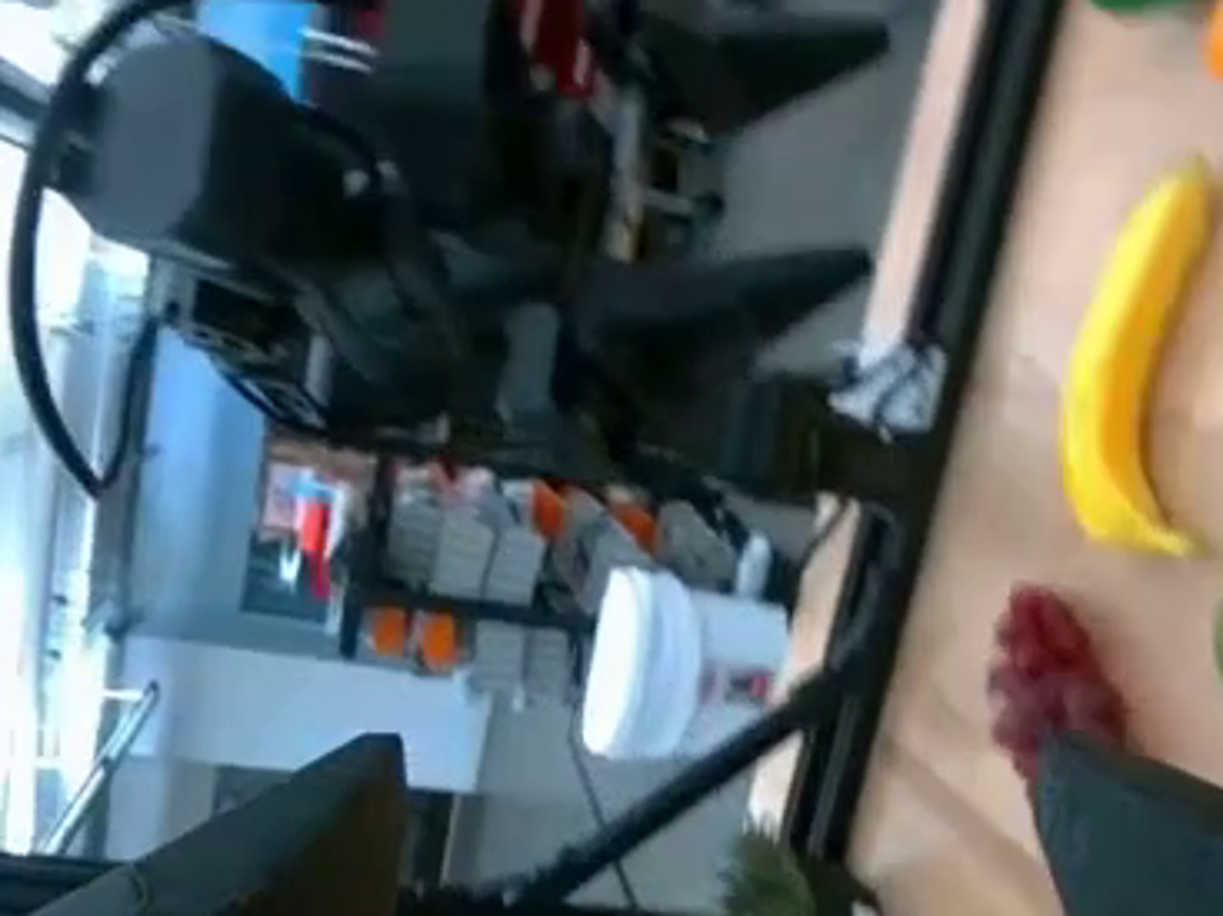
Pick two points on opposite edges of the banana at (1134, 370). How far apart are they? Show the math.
Physical size ≈ 16.9 cm
Opposite edges: (1124, 545), (1144, 203)
Apparent size = sqrt((1144 - 1124)^2 + (545 - 203)^2) = 343 px
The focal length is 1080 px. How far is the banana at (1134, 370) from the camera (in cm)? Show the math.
Depth = focal length * physical size / apparent size = 1080 * 16.9 / 343 = 53.2 cm
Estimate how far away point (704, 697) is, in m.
2.44
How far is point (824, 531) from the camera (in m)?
0.85
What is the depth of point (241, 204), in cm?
29.8
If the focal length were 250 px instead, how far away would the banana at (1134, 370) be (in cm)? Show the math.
Depth = focal length * physical size / apparent size = 250 * 16.9 / 343 = 12.3 cm
